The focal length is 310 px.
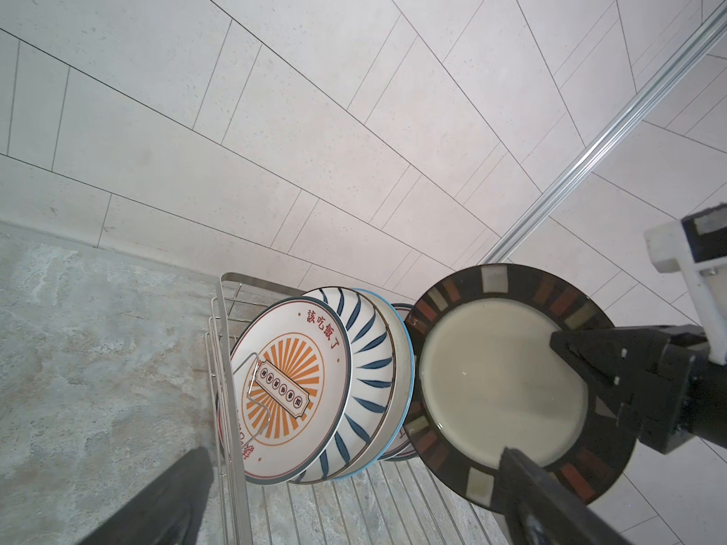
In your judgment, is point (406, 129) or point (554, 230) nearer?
point (406, 129)

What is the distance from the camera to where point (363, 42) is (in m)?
0.430

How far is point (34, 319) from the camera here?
0.301 metres

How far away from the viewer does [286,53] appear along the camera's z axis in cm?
40.2

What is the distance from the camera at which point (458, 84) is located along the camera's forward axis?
521mm

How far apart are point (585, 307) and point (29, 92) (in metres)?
0.595

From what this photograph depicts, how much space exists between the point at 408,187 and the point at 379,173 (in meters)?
0.075

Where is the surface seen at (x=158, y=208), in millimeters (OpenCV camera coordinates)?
(-304, -88, 445)

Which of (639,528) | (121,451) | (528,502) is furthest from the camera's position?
(639,528)

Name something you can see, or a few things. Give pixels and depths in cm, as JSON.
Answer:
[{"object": "brown-rimmed beige plate", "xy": [498, 392], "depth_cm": 31.6}]

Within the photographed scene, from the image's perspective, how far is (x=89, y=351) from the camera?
0.311 metres

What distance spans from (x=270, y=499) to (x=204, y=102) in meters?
0.455

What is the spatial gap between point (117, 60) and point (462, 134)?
1.697 ft

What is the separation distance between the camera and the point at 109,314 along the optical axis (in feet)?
1.166

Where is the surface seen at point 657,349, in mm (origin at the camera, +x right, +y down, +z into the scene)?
(199, 49, 211)

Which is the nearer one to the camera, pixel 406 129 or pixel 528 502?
pixel 528 502

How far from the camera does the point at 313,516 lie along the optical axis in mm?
330

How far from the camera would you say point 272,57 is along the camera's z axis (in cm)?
39.9
